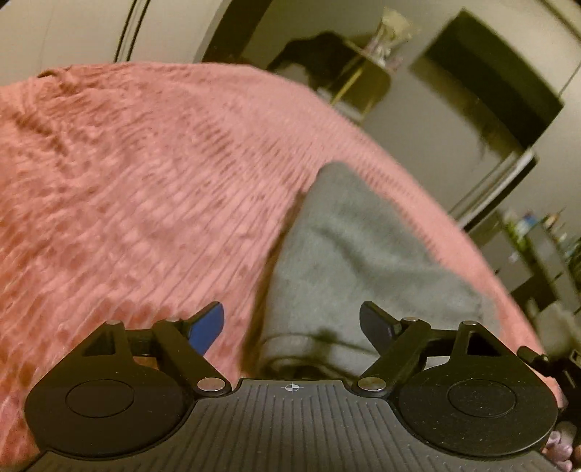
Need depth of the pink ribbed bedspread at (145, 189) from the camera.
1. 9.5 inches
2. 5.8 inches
1.

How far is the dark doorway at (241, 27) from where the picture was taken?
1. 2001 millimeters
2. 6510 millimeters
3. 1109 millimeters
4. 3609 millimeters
1.

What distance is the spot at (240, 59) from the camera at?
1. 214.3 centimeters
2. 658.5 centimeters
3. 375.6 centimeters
1.

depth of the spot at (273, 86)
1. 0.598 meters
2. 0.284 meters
1.

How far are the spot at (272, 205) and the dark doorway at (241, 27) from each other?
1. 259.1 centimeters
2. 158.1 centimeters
1.

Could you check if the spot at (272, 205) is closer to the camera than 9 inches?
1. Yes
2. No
2.

